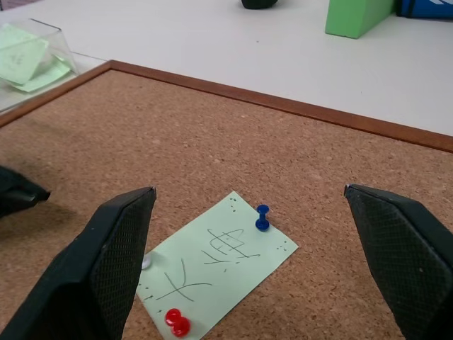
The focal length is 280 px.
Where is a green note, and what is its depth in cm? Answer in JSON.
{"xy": [211, 266], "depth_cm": 13.8}
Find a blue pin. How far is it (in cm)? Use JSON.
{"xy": [263, 217], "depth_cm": 14.6}
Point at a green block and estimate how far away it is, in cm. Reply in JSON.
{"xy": [357, 15], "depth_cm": 34.5}
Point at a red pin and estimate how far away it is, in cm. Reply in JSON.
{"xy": [177, 322], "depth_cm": 11.6}
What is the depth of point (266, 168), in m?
0.186
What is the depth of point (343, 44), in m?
0.351
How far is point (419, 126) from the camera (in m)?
0.222
